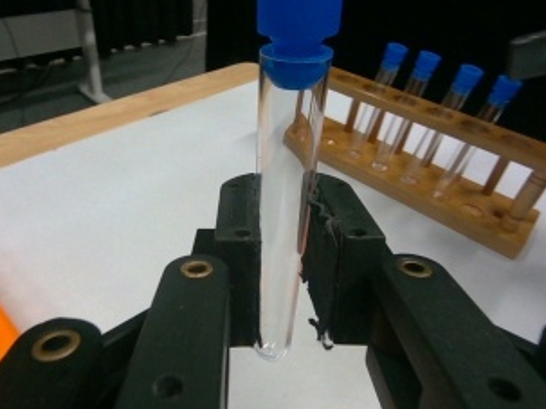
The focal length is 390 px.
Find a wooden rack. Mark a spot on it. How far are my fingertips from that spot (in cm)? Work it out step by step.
Where the fingertips would meet: pixel (281, 217), depth ≈ 11.2 cm
Wooden rack: pixel (492, 217), depth ≈ 33.8 cm
Forward = object depth - fingertip depth = 33.8 - 11.2 = 22.6 cm
Right of the fingertips ≈ 20.6 cm
Down from the fingertips ≈ 1.3 cm
Straight-line distance = √(forward² + right² + down²) = √(22.6² + 20.6² + 1.3²) = 30.6 cm
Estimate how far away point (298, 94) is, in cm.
6.5
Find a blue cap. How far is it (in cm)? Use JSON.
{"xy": [469, 74], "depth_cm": 29.7}
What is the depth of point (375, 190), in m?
0.378
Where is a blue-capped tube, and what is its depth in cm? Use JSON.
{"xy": [453, 172], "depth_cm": 36.9}
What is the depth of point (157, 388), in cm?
4.9
